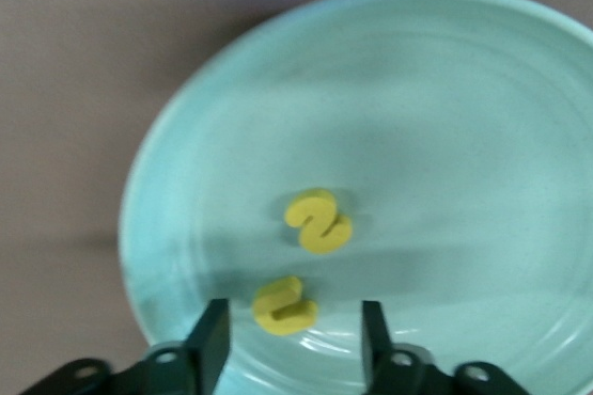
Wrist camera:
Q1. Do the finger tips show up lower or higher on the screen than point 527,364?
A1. higher

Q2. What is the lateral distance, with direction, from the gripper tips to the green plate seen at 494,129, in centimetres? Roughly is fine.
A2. right 7

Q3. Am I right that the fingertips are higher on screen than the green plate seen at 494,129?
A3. no

